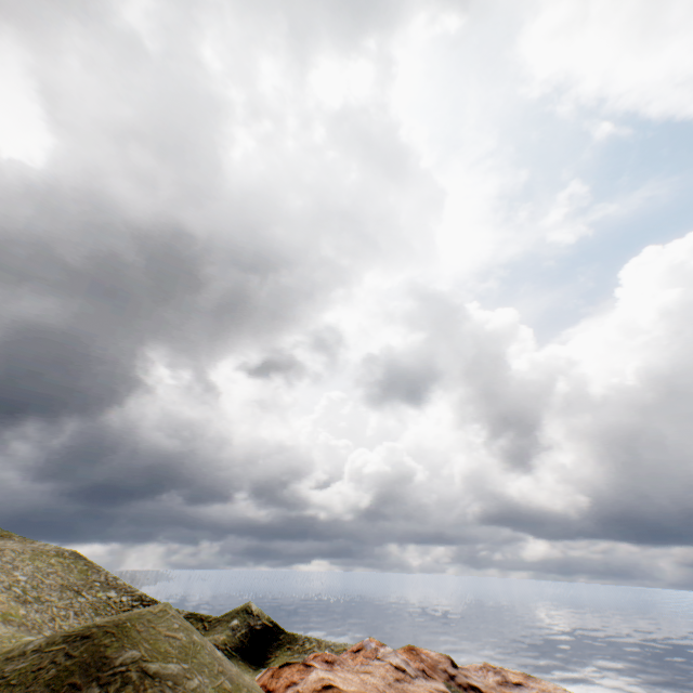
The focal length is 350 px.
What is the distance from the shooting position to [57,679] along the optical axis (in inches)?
668

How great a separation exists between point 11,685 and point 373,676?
885 inches

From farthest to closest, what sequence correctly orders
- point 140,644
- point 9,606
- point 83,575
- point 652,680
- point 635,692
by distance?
1. point 652,680
2. point 635,692
3. point 83,575
4. point 9,606
5. point 140,644

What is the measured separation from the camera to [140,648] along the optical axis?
19.5m

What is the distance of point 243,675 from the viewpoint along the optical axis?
2375 cm

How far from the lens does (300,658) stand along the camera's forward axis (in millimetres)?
34281

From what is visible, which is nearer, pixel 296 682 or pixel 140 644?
pixel 140 644

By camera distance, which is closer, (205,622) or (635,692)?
(205,622)

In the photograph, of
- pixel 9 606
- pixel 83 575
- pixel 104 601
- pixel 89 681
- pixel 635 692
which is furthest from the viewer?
pixel 635 692

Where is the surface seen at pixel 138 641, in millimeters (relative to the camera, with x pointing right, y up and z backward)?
(-12012, -17005, -19969)

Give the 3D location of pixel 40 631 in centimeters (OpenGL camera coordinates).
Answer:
(-2806, -2617, -3178)

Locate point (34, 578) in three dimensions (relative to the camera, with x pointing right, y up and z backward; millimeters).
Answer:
(-35555, -26435, -39438)

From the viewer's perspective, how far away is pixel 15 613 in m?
32.3

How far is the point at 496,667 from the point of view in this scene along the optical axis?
38000 millimetres

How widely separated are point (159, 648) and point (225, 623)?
22346 millimetres

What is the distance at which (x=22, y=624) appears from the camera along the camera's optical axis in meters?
31.2

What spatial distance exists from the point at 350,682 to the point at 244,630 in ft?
60.2

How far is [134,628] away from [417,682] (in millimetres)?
23095

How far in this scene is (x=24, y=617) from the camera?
3250cm

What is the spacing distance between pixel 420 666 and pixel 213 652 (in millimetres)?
20264

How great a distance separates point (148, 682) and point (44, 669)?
17.5ft

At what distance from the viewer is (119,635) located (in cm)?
1978
